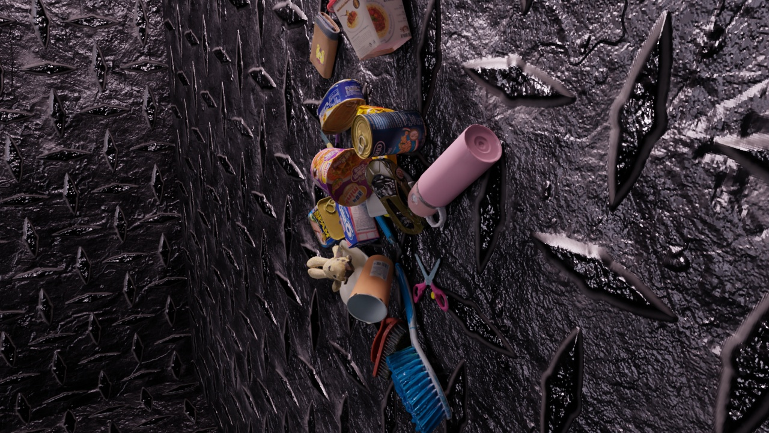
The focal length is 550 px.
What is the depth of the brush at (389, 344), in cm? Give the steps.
Edge pixels: (399, 318), (373, 376)
Actual size parallel to the image plane ≈ 13.1 cm
Size in the image = √((399 - 373)² + (376 - 318)²) = 64 px
Depth = focal length · actual size / size in the image = 550 · 13.1 / 64 = 112.6 cm
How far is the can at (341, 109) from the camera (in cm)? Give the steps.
Edge pixels: (357, 80), (324, 133)
Actual size parallel to the image plane ≈ 12.8 cm
Size in the image = √((357 - 324)² + (133 - 80)²) = 62 px
Depth = focal length · actual size / size in the image = 550 · 12.8 / 62 = 113.5 cm
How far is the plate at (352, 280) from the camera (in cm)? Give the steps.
Edge pixels: (346, 242), (346, 309)
Actual size parallel to the image plane ≈ 14.7 cm
Size in the image = 309 - 242 = 67 px
Depth = focal length · actual size / size in the image = 550 · 14.7 / 67 = 120.7 cm
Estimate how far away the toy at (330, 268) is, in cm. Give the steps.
Edge pixels: (311, 277), (341, 246)
Actual size parallel to the image plane ≈ 9.7 cm
Size in the image = √((341 - 311)² + (277 - 246)²) = 43 px
Depth = focal length · actual size / size in the image = 550 · 9.7 / 43 = 124.1 cm
